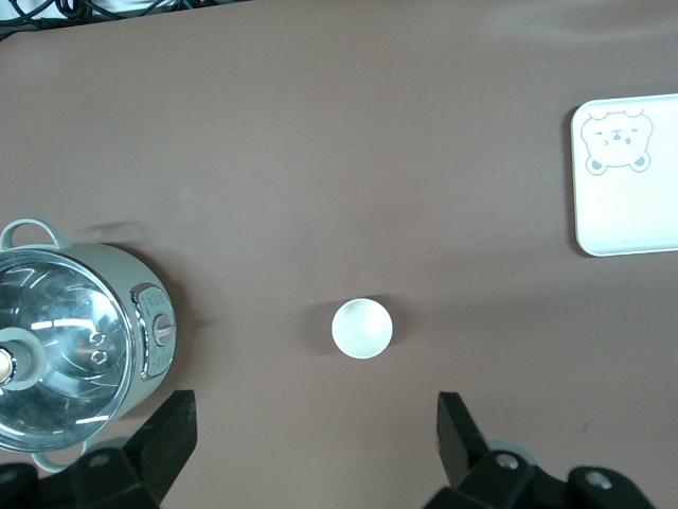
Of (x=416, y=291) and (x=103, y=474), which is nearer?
(x=103, y=474)

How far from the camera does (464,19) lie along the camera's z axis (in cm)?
58.5

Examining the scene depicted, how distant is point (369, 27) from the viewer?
587 mm

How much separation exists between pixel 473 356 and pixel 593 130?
1.215 feet

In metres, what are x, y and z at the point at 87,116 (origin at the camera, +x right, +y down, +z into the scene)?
(-0.375, -0.210, 0.598)

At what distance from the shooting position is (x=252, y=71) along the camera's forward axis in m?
0.592

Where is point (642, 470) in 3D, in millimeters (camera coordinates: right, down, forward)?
(448, 315, 609)

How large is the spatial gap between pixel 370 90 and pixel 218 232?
0.991ft

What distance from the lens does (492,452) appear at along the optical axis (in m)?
0.114

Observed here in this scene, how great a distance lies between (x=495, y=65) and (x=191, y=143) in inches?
17.92

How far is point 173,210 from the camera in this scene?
60.4 centimetres

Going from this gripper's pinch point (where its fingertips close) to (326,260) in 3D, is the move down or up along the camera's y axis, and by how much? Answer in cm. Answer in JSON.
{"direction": "up", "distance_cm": 6.0}

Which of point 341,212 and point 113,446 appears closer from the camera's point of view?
point 113,446

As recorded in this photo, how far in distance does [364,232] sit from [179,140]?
303 mm

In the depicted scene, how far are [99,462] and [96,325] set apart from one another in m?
0.511

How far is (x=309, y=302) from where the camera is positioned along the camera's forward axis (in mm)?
608

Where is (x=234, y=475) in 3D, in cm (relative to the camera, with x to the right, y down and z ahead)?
(-16.4, 32.9, 62.0)

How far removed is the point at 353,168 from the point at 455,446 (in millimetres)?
508

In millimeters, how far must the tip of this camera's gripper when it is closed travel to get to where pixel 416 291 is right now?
456

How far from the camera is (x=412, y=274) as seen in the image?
603 mm

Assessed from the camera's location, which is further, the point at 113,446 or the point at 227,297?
the point at 227,297

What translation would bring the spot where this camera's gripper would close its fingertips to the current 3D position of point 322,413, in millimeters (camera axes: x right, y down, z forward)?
(-19, 168, 450)

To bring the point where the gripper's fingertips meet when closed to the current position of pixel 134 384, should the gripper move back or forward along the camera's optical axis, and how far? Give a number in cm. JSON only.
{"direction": "forward", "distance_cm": 32.5}

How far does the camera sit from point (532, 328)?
603mm

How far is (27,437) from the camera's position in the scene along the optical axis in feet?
1.615
